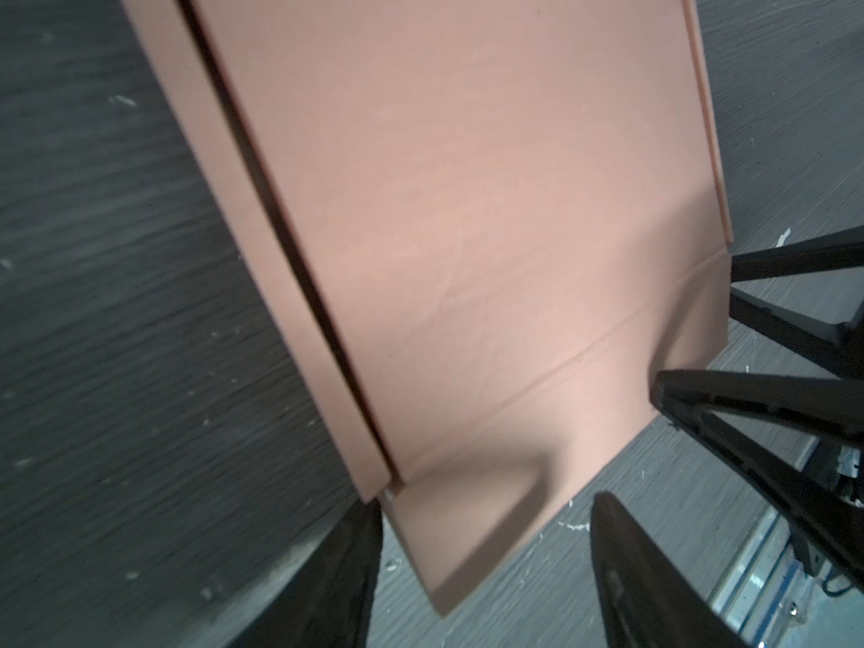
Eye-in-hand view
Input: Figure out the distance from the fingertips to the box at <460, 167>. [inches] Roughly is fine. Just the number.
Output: 3
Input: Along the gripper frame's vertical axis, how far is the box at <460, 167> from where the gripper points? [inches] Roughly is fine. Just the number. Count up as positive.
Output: 3
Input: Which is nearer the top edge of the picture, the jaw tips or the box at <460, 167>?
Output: the box at <460, 167>
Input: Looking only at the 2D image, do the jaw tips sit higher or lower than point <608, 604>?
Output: higher
